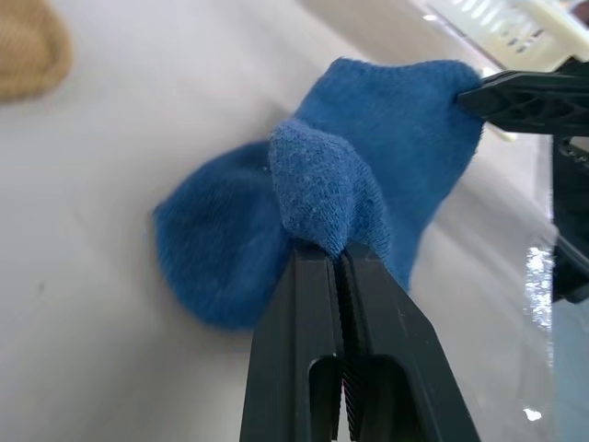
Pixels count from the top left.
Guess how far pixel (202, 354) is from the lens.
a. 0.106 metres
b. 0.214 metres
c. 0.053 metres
a.
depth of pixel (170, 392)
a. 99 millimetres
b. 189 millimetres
a.
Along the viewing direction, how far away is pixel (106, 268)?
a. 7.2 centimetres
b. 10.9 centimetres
b.
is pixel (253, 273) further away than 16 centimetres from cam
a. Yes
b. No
b.
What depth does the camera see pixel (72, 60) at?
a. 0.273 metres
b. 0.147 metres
b.
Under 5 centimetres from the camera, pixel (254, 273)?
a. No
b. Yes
a.
